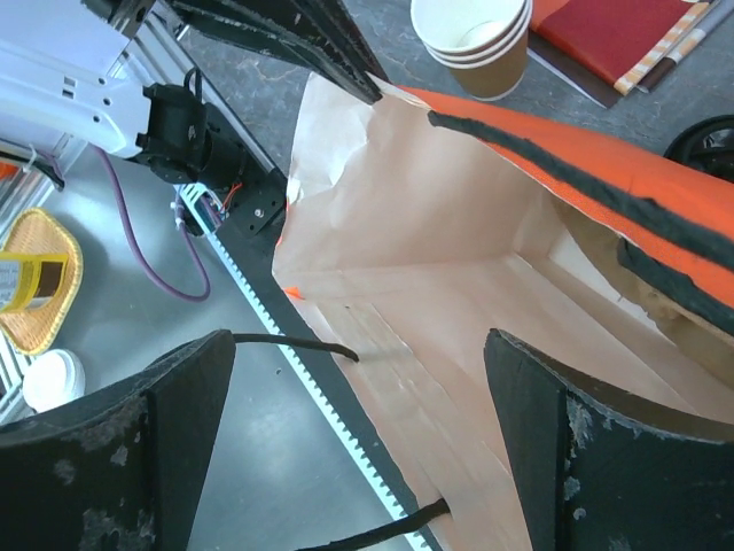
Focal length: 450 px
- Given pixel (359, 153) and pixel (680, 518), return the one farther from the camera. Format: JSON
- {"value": "pixel (359, 153)"}
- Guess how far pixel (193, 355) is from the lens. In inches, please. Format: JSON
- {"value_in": 4.6}
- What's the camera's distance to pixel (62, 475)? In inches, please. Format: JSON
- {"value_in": 2.6}
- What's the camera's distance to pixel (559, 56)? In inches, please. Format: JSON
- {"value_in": 16.4}
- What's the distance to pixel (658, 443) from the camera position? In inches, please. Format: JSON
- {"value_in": 2.5}
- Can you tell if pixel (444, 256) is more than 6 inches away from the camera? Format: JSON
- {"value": true}
